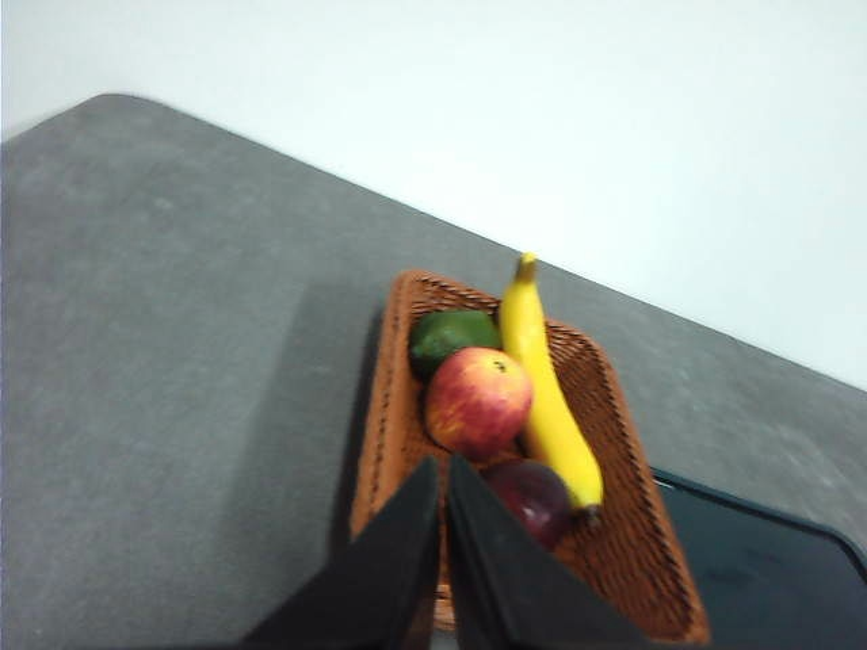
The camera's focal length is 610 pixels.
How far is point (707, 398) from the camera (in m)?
0.684
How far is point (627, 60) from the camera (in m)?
0.665
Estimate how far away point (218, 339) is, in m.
0.424
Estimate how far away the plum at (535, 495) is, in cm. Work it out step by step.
Real size ≈ 4.9 cm
Edges: (505, 462), (567, 530)
Size in the image = √((567 − 505)² + (530 − 462)²) = 92 px
Depth = focal length × real size / size in the image = 610 × 4.9 / 92 = 32.5 cm
